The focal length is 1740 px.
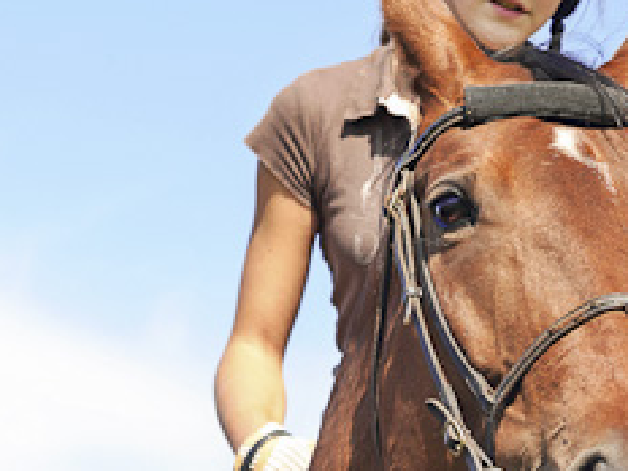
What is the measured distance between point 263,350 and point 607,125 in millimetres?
1698

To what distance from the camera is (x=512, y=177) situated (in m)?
4.26

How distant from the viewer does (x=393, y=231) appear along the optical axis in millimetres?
4527

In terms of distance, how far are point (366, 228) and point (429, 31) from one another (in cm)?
85

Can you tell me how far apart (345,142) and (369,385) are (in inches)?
46.9

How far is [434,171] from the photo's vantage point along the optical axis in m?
4.45

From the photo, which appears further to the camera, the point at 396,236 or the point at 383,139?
the point at 383,139

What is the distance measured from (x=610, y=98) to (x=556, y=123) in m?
0.21

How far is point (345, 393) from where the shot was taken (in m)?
4.86

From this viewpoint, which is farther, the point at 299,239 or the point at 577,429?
the point at 299,239

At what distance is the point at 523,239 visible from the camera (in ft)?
13.6

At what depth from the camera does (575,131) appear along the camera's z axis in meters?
4.44

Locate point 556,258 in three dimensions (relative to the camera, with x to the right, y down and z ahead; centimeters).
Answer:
(57, 5, 406)

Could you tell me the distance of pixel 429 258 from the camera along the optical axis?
4.39 meters

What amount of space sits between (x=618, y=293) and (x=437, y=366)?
50 cm

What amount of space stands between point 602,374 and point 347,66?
7.65 ft

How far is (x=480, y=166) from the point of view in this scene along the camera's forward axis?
14.1 feet

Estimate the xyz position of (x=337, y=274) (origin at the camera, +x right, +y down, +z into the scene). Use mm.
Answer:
(75, 127, 5695)

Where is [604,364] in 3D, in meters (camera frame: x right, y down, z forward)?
(0.64, 0.28, 3.81)

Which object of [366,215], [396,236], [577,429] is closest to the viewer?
[577,429]

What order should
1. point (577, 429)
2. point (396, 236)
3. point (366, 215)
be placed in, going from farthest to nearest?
point (366, 215) → point (396, 236) → point (577, 429)

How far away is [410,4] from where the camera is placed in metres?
4.89

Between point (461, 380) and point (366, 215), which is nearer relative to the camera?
point (461, 380)
